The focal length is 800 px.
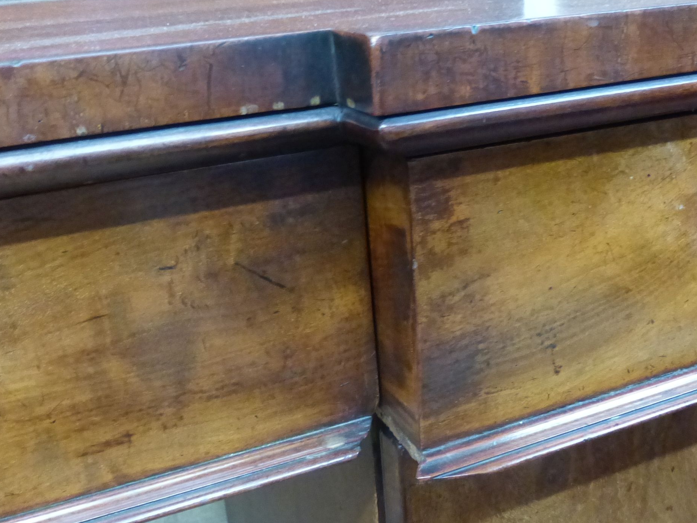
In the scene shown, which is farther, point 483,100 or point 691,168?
point 691,168

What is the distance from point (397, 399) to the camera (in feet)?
1.10

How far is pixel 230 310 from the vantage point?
1.02 ft

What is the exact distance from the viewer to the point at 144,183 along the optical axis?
0.94 ft

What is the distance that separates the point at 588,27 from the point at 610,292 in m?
0.11

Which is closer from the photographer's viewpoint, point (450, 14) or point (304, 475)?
point (450, 14)

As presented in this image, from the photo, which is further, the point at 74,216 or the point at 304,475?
the point at 304,475

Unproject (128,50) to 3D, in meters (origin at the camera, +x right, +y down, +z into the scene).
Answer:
(-0.07, -0.07, 0.26)

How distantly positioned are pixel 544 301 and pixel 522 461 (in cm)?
7

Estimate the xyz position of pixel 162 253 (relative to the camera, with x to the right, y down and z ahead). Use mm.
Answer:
(-67, -3, 295)

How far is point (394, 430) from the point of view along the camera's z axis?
343 millimetres

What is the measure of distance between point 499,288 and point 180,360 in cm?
13

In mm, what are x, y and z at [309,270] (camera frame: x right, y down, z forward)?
(-15, 4, 320)

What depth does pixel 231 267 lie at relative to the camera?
0.31 meters

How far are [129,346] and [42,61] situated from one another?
0.10 meters

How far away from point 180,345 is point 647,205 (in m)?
0.20

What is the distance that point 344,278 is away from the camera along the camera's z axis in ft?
1.07

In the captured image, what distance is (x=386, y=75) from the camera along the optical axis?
257mm

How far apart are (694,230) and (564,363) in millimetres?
81

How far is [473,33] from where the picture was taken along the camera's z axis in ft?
0.86

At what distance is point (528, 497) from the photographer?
1.26 feet
